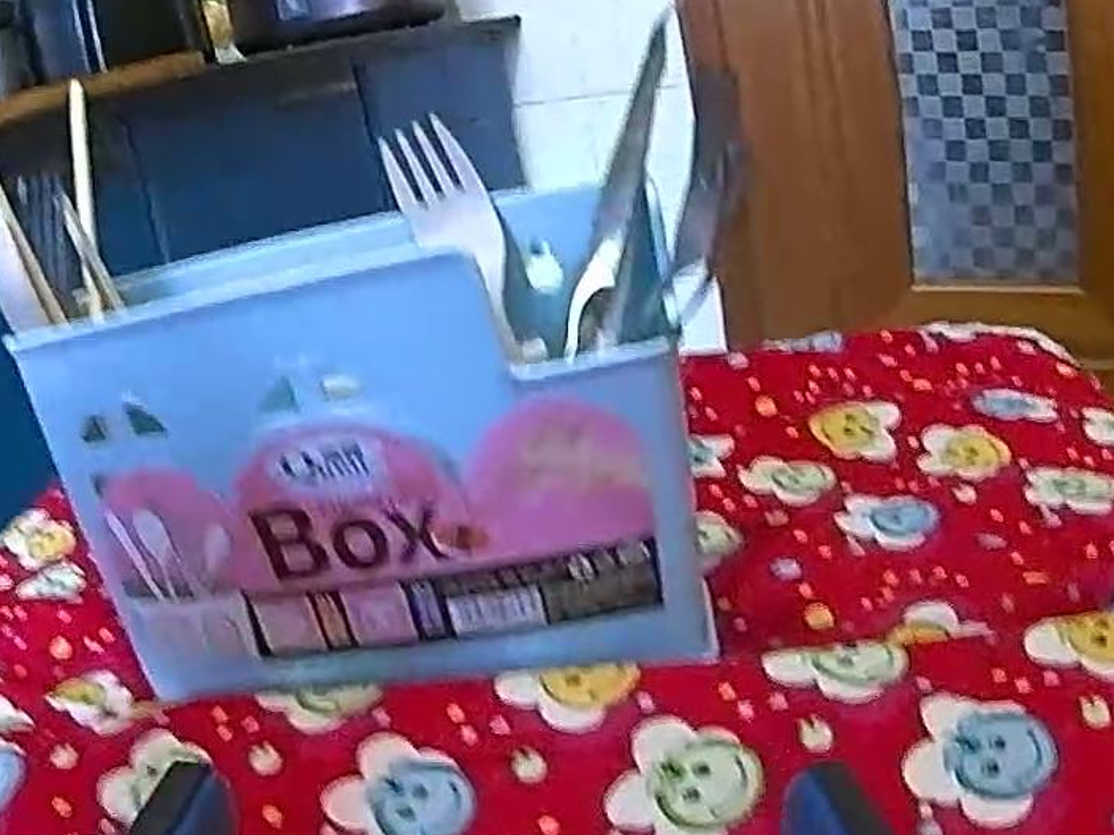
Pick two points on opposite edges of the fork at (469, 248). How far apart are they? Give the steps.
Real size ≈ 7.5 cm
Edges: (404, 130), (520, 341)
Size in pixels = √((520 − 404)² + (341 − 130)²) = 241 px
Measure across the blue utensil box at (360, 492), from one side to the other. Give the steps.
Real size ≈ 14.2 cm
Edges: (339, 227), (376, 684)
Size in pixels = √((376 − 339)² + (684 − 227)²) = 458 px
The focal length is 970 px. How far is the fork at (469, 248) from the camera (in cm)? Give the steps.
Distance = focal length × real size ÷ size in pixels = 970 × 7.5 ÷ 241 = 30.2 cm
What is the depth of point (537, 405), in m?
0.247
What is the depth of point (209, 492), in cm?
26.3
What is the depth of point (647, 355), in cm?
24.3
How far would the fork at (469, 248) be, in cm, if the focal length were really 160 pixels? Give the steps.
Distance = focal length × real size ÷ size in pixels = 160 × 7.5 ÷ 241 = 5.0 cm
